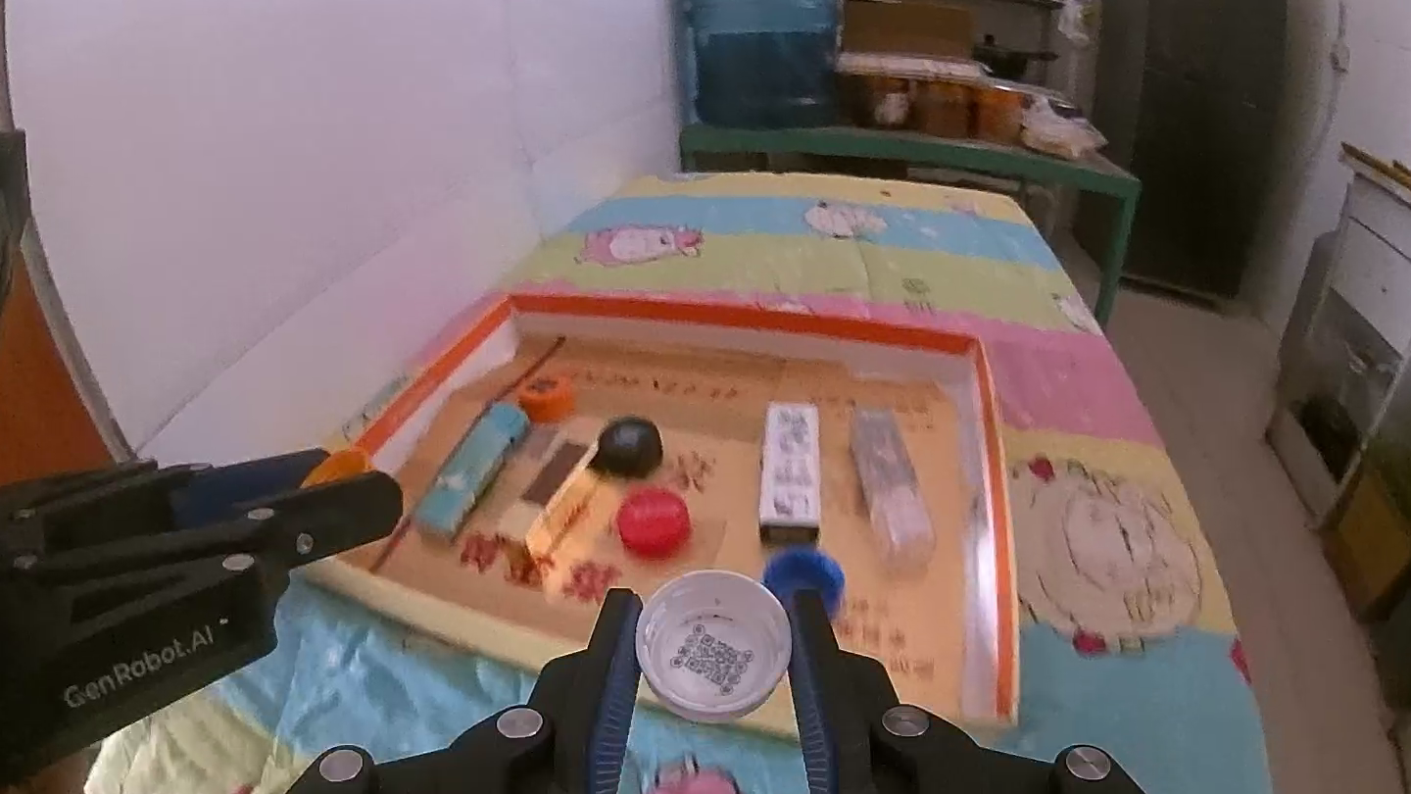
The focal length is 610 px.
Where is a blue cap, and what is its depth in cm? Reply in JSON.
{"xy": [797, 568], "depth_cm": 22.3}
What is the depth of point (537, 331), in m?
0.389
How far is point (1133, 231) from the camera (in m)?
1.547
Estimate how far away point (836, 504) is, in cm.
26.1
